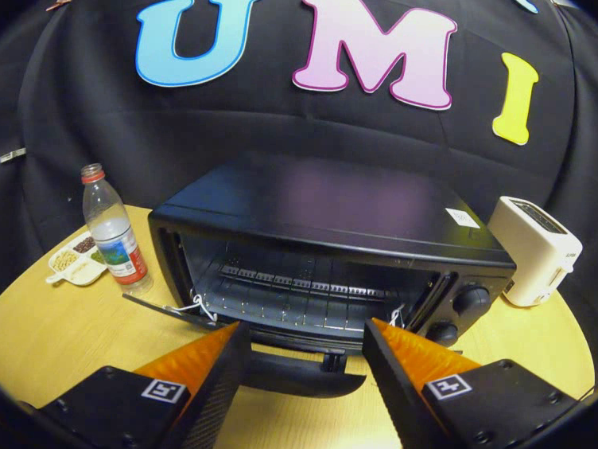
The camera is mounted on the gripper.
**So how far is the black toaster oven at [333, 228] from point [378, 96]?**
43.1 cm.

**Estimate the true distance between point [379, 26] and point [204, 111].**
45.9 cm.

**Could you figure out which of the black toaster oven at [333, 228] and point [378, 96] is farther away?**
Point [378, 96].

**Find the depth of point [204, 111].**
50.4 cm.

